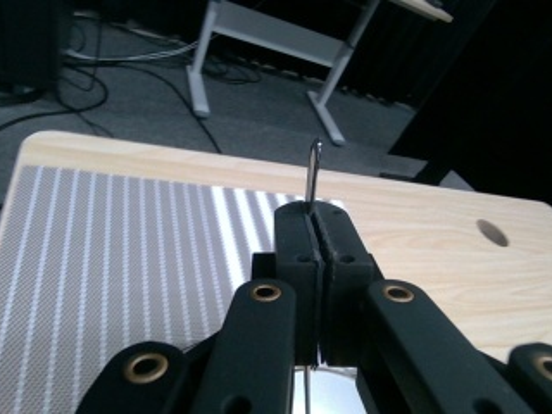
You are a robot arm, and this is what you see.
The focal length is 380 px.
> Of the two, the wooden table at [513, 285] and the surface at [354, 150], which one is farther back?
I'd go with the surface at [354, 150].
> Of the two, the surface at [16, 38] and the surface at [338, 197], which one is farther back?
I'd go with the surface at [16, 38].
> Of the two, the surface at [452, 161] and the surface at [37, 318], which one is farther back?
I'd go with the surface at [452, 161].
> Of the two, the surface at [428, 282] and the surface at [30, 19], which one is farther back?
I'd go with the surface at [30, 19].
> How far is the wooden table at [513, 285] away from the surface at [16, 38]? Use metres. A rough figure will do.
Around 1.47 metres, point to point.
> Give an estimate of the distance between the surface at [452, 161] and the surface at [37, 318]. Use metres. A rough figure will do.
approx 1.79 metres
